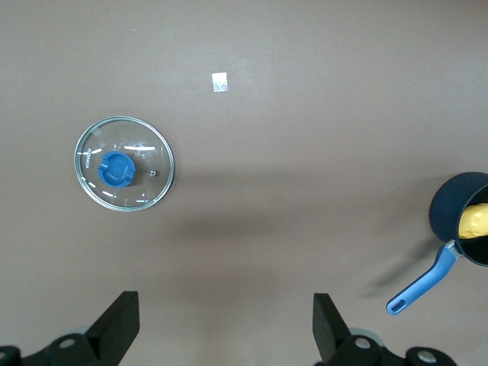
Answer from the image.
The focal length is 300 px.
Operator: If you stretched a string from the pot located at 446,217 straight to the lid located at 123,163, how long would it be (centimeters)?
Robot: 59.1
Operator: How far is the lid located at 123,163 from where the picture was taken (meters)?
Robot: 0.506
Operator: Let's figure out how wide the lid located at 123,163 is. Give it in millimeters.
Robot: 175
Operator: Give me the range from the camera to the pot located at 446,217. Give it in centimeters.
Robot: 54.3
